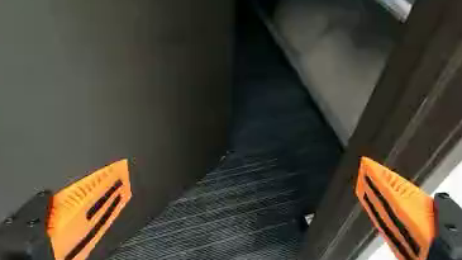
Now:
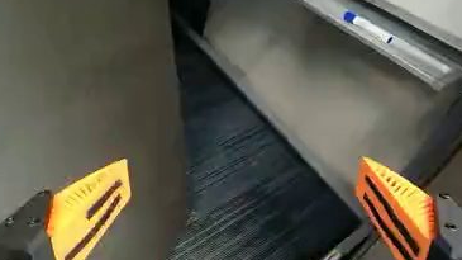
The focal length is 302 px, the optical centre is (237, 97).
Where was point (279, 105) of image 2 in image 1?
[324, 87]
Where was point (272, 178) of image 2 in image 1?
[302, 145]
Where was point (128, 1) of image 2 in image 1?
out of view
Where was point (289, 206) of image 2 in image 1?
[311, 170]
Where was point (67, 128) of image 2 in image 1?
[152, 18]
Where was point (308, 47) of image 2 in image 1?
[359, 33]
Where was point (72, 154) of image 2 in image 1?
[151, 38]
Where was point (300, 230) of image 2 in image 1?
[316, 190]
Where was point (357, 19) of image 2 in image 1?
out of view
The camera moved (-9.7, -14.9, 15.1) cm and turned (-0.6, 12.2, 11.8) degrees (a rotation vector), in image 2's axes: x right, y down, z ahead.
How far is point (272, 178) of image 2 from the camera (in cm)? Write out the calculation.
In image 1: (302, 145)
Lens distortion: small
Without the rotation = (302, 145) rotated by (0.6, -12.2, -11.8) degrees = (245, 133)
Shift in y = 133 - 178 = -45 px
Pixels from centre = 133 - 97 = 36 px
Depth = (focal length · move down - pixels from centre · move ahead) / shift = (302 · (-14.9) - 36 · 15.1) / (-45) = (-4499.8 - 543.6) / (-45) = -5043.4 / (-45) = 112.1 cm
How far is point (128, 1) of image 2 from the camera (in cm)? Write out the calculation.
In image 1: out of view, so can't triangulate
Depth by eye ≈ 40.2 cm
